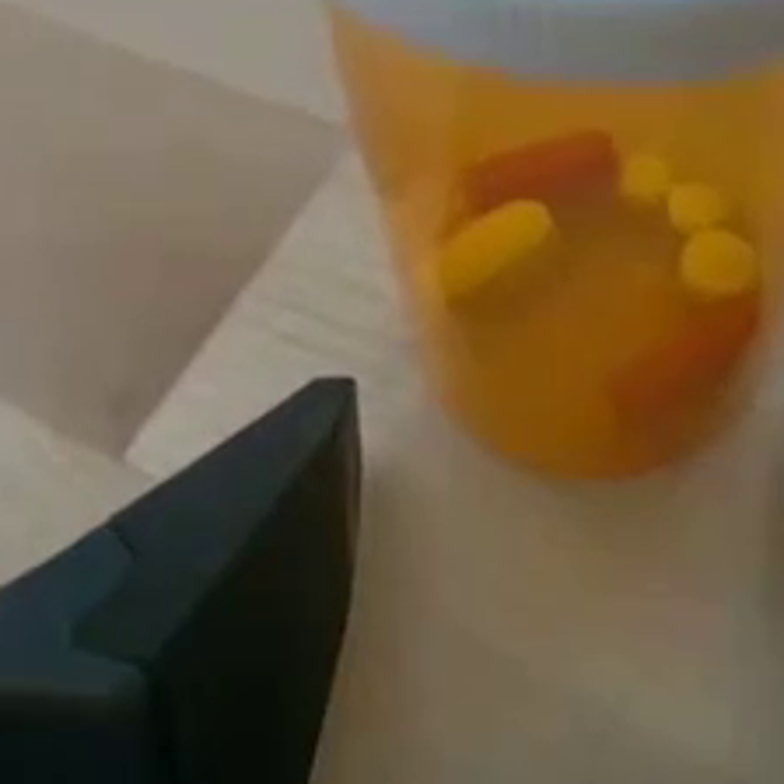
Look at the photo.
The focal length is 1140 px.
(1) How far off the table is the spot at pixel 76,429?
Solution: About 0.0 cm
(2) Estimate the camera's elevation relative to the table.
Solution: About 10.5 cm
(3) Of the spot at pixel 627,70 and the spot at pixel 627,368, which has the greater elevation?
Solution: The spot at pixel 627,70
